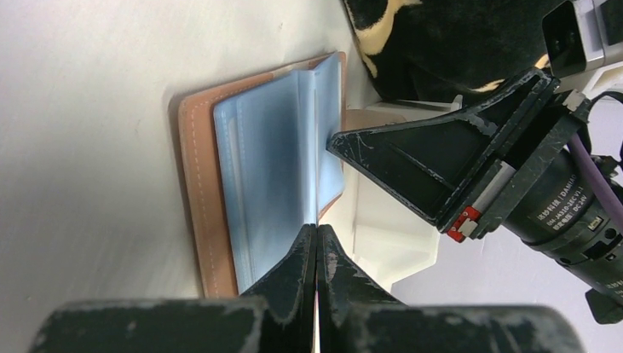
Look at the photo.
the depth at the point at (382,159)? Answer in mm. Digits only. 219
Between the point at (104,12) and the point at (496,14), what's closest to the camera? point at (104,12)
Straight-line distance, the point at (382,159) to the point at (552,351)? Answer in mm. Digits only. 193
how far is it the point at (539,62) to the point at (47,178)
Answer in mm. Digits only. 369
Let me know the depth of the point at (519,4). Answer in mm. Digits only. 251
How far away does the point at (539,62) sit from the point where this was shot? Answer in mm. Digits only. 322
